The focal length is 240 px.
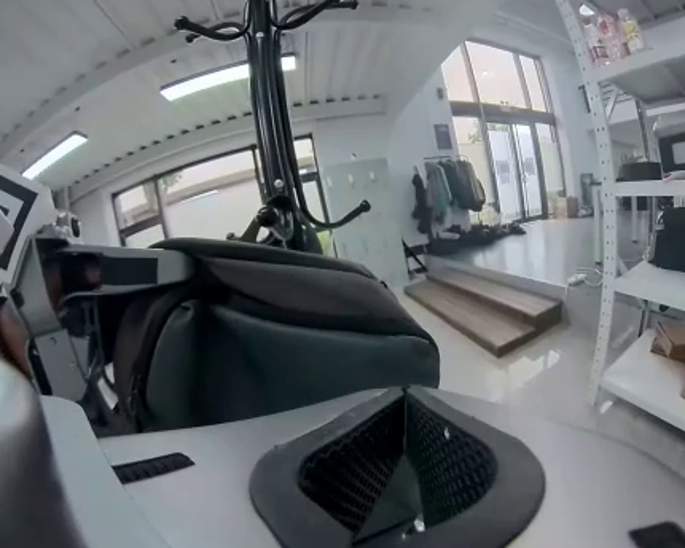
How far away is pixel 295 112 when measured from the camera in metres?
3.212

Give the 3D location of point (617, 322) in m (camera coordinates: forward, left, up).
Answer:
(0.869, -1.670, -0.321)

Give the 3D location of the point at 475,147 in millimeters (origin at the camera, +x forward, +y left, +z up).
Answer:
(3656, -2343, 2384)

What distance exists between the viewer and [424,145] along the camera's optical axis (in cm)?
341.8

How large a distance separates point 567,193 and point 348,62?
16.804 ft

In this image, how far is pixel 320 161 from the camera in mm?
3437

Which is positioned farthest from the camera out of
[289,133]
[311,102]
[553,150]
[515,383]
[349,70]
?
[553,150]

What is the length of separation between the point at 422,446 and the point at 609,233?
39.47 inches

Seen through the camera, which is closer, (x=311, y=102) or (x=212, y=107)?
(x=212, y=107)

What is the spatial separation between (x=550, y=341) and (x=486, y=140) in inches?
161.75

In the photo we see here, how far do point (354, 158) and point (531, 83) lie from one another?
4.705m

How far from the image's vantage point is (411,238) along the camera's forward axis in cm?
361.7

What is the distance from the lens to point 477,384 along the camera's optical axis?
46.31 inches

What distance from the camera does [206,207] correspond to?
3.585 metres

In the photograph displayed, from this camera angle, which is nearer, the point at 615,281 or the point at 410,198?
the point at 615,281

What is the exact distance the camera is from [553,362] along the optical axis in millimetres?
1032

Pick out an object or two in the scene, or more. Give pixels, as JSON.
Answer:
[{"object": "backpack", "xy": [268, 327]}, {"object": "rack", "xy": [260, 59]}]

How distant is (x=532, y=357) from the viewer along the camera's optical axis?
115.2 centimetres
